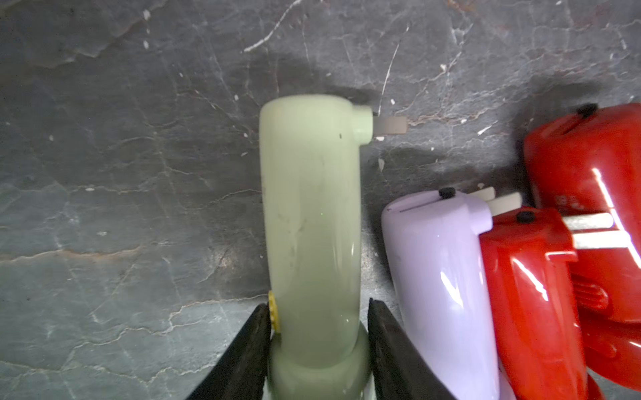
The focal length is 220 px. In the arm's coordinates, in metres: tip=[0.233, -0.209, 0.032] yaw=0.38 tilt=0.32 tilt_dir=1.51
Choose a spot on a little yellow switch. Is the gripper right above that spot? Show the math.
Little yellow switch: pixel (273, 313)
Spot straight below the gripper: (315, 290)
Error right in the image: about -0.018 m
Error up in the image: about 0.019 m (measured in the arm's xy plane; from this camera angle, the point appears below the landing spot)
Image right, in the arm's axes = (cos(yaw), sin(yaw)) = (cos(0.38), sin(0.38)) = (0.929, 0.371)
Image up, in the arm's axes = (-sin(yaw), cos(yaw)) = (-0.371, 0.929)
Move = error right * image right + error up * image up = -0.018 * (0.929, 0.371) + 0.019 * (-0.371, 0.929) = (-0.024, 0.011) m
Goal = tip + move = (0.233, -0.209) + (-0.024, 0.011) = (0.209, -0.198) m
Length of the move = sqrt((-0.024)^2 + 0.011^2) = 0.026 m
Lined up (within 0.02 m)? 0.026 >= 0.02, so no
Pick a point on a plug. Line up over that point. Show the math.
Plug: pixel (390, 124)
Spot straight below the gripper: (315, 290)
Error right in the image: about 0.035 m
Error up in the image: about 0.076 m
Image right, in the arm's axes = (cos(yaw), sin(yaw)) = (cos(0.38), sin(0.38)) = (0.929, 0.371)
Image up, in the arm's axes = (-sin(yaw), cos(yaw)) = (-0.371, 0.929)
Move = error right * image right + error up * image up = 0.035 * (0.929, 0.371) + 0.076 * (-0.371, 0.929) = (0.004, 0.084) m
Goal = tip + move = (0.233, -0.209) + (0.004, 0.084) = (0.237, -0.125) m
Length of the move = sqrt(0.004^2 + 0.084^2) = 0.084 m
Lined up before moving (within 0.02 m)? 0.084 >= 0.02, so no
